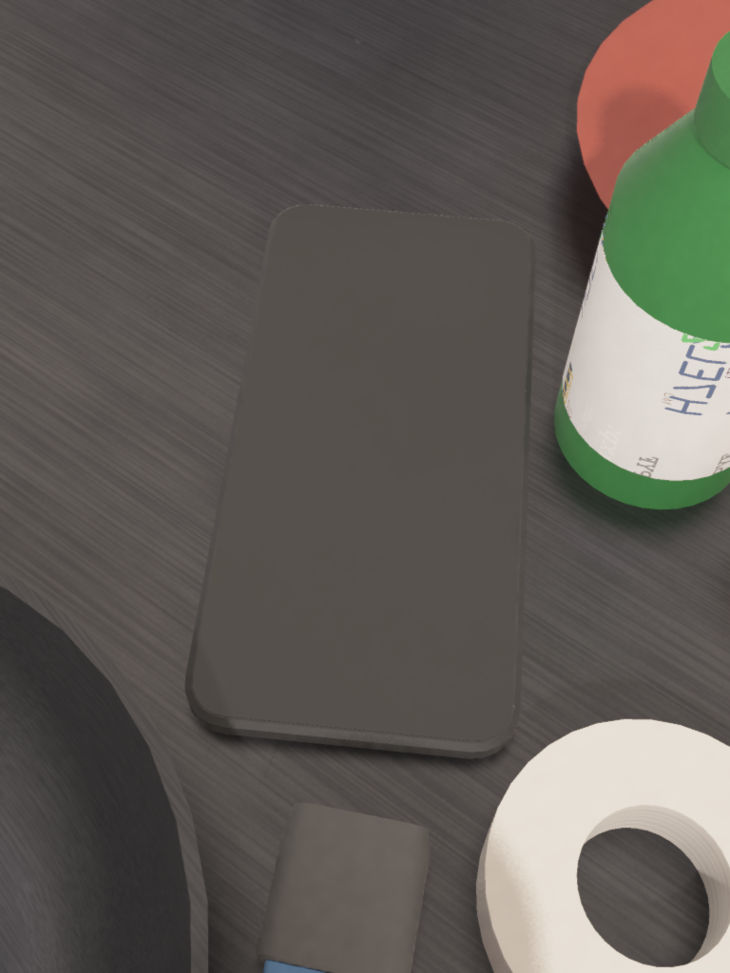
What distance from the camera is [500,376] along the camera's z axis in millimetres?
314

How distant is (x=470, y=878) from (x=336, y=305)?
0.156 m

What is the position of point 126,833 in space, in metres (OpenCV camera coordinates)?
(-0.047, 0.069, 0.232)

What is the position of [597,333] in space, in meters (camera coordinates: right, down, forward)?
(0.053, -0.035, 0.268)

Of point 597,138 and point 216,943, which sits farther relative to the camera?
point 597,138

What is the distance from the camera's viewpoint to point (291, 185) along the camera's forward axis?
0.360m

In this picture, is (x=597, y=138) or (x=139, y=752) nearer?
(x=139, y=752)

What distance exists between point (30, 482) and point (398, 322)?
0.108 metres

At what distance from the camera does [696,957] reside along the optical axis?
247mm

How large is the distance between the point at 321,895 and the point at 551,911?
0.047 metres

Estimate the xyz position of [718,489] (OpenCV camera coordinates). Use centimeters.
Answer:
(9.2, 0.1, 30.4)

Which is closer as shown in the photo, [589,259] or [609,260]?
[609,260]

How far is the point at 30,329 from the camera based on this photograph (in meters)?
0.331

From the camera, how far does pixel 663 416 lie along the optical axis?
26.9 centimetres

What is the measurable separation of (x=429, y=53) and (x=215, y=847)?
266 millimetres

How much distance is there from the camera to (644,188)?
238 mm

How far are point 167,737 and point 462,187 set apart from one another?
190 mm

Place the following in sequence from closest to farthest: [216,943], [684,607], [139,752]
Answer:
[139,752] → [216,943] → [684,607]

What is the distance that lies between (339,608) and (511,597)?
0.136 feet

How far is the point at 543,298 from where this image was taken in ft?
1.111

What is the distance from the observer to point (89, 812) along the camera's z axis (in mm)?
240

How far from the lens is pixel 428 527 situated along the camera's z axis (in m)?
0.291

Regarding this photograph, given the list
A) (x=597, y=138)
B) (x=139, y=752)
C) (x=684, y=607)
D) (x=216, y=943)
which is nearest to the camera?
(x=139, y=752)
